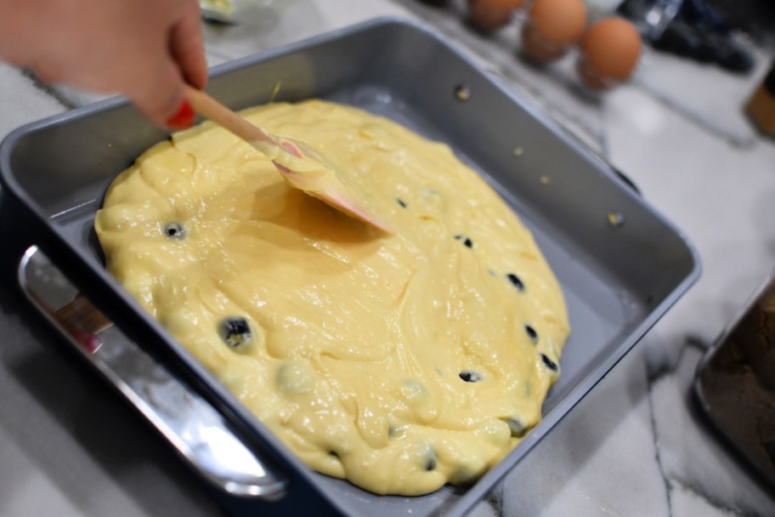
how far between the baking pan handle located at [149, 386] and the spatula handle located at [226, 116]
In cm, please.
Straight line: 11.2cm.

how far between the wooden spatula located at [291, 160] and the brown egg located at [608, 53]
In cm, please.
Straight line: 34.5cm.

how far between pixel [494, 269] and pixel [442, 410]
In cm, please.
Straight line: 10.4cm.

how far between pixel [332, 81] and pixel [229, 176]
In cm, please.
Straight line: 13.0cm.

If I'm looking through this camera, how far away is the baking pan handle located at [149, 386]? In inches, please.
That's 15.7in.

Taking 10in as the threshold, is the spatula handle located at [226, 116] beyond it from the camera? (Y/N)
Y

